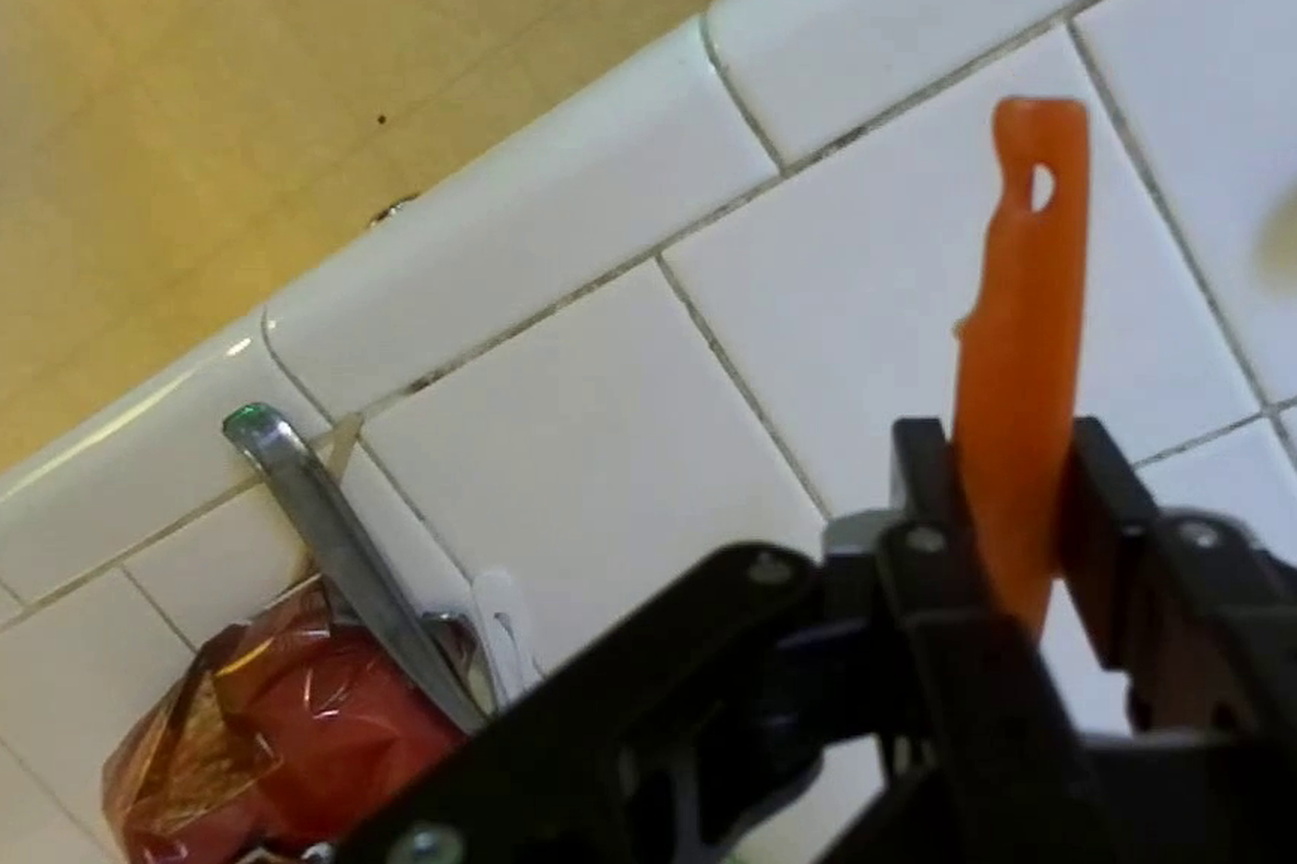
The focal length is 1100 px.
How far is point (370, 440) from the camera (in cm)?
31.8
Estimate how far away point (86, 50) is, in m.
1.52
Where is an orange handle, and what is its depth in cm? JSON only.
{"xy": [1020, 331], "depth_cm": 15.2}
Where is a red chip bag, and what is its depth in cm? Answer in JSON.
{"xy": [295, 731], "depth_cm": 32.4}
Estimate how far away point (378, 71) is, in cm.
142.4
